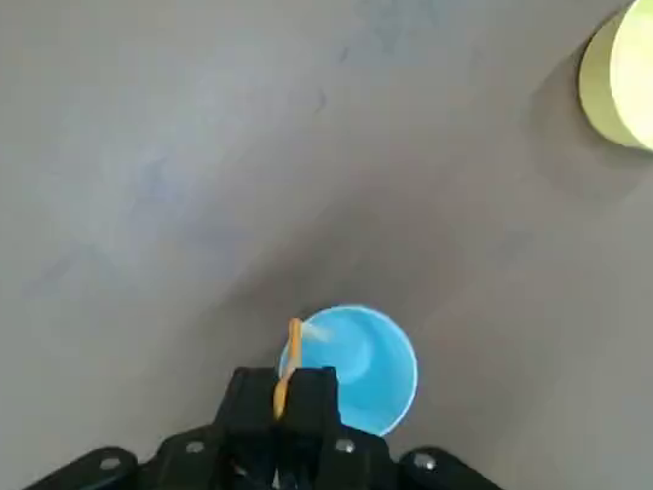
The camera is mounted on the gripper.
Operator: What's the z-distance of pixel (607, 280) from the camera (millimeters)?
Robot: 383 millimeters
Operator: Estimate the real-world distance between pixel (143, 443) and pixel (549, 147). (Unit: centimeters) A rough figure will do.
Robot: 37 centimeters
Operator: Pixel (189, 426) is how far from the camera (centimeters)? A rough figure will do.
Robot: 33 centimeters
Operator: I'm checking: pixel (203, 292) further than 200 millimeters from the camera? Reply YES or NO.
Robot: YES
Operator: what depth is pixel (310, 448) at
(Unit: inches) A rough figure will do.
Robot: 4 inches
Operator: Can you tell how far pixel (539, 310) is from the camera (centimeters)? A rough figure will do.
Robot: 37 centimeters
